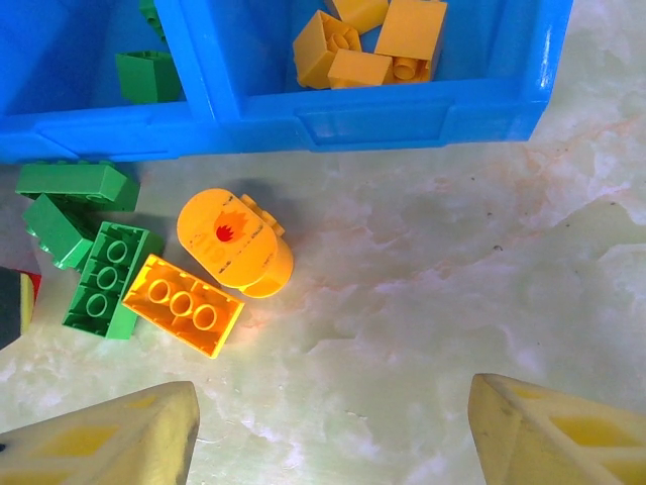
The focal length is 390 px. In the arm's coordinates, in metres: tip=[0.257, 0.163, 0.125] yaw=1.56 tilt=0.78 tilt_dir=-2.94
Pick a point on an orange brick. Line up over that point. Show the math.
Orange brick: pixel (184, 305)
Spot straight below the gripper: (380, 385)
Error right in the image ≈ -0.101 m
Error up in the image ≈ 0.043 m
Image right, in the arm's axes = (cos(yaw), sin(yaw)) = (cos(1.56), sin(1.56)) = (0.011, 1.000)
Image up, in the arm's axes = (-sin(yaw), cos(yaw)) = (-1.000, 0.011)
Move = error right × image right + error up × image up = -0.101 × (0.011, 1.000) + 0.043 × (-1.000, 0.011) = (-0.044, -0.101) m
New position = tip + move = (0.257, 0.163) + (-0.044, -0.101) = (0.213, 0.062) m
Length of the move = √((-0.044)² + (-0.101)²) = 0.110 m
Lined up to begin with (within 0.02 m)? 0.110 ≥ 0.02, so no
